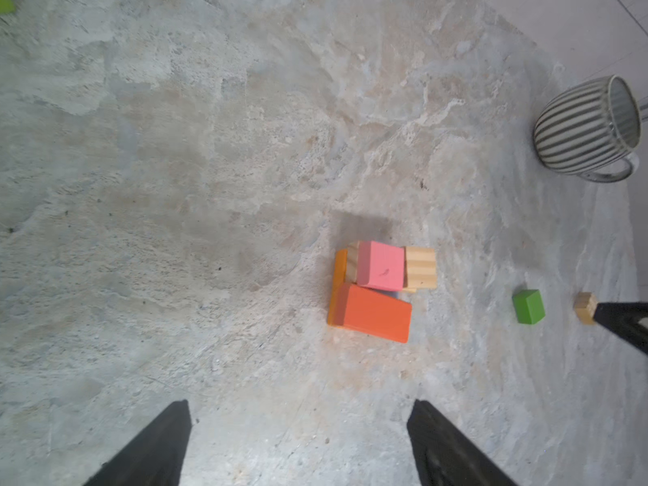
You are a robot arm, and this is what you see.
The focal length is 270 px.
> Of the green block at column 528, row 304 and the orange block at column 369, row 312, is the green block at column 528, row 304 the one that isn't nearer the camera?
yes
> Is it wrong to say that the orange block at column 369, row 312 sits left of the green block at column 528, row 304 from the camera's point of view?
no
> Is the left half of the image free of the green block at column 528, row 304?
yes
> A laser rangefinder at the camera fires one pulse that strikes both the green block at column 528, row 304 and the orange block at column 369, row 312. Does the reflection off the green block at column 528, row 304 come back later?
yes
